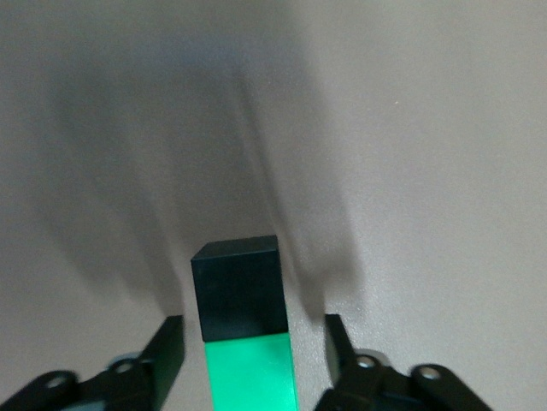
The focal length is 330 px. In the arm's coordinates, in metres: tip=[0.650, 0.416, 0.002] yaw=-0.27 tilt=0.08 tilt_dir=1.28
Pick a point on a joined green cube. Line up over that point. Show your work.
Joined green cube: at (249, 372)
Spot straight below the gripper: (253, 327)
Error right in the image ≈ 0.002 m
Error up in the image ≈ 0.001 m
Image right, in the arm's axes = (cos(yaw), sin(yaw)) = (cos(-0.27), sin(-0.27)) = (0.964, -0.267)
Image up, in the arm's axes = (-sin(yaw), cos(yaw)) = (0.267, 0.964)
Move = error right * image right + error up * image up = 0.002 * (0.964, -0.267) + 0.001 * (0.267, 0.964) = (0.002, 0.000) m
Goal = tip + move = (0.650, 0.416) + (0.002, 0.000) = (0.652, 0.416) m
Length of the move = sqrt(0.002^2 + 0.000^2) = 0.002 m
Already lined up (within 0.02 m)? 0.002 < 0.02, so yes
